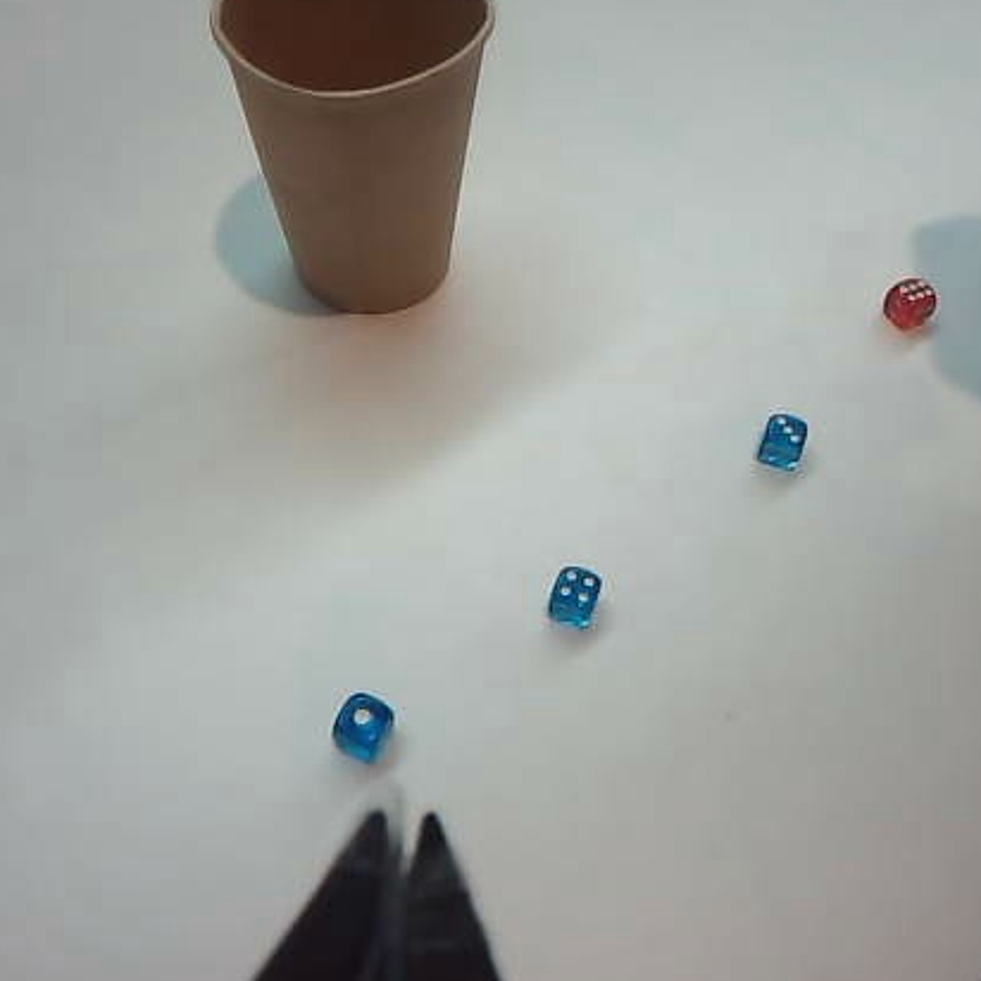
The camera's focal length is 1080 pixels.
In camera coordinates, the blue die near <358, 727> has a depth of 26 centimetres.
